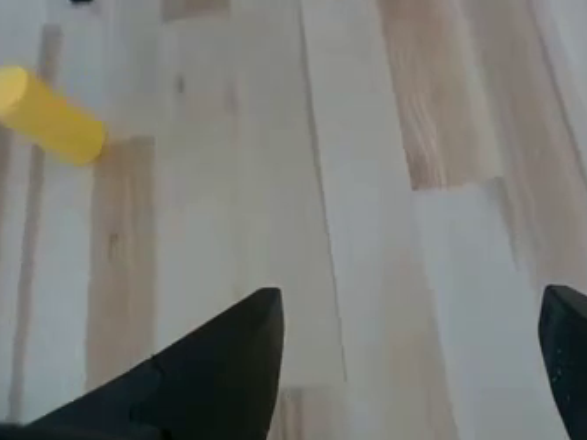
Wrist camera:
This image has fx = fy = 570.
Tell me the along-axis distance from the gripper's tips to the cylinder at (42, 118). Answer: 7.6 inches.
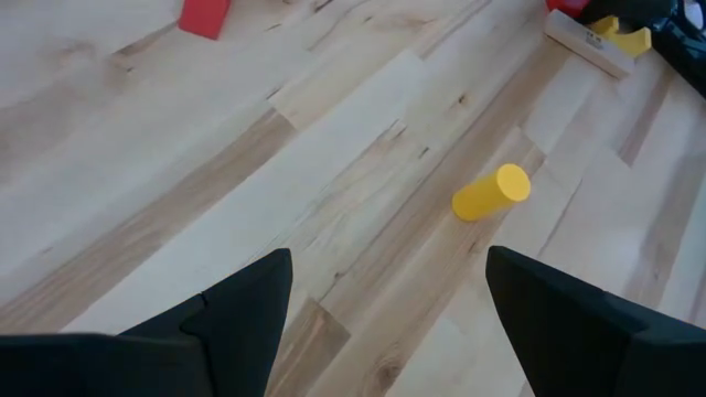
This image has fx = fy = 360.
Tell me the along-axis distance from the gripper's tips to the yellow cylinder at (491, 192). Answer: 6.0 inches.
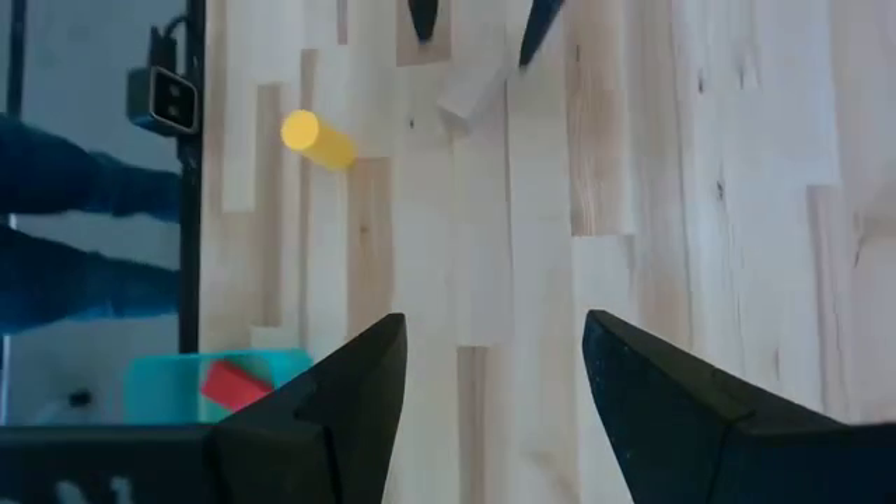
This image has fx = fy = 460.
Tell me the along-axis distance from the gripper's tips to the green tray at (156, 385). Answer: 7.7 inches.
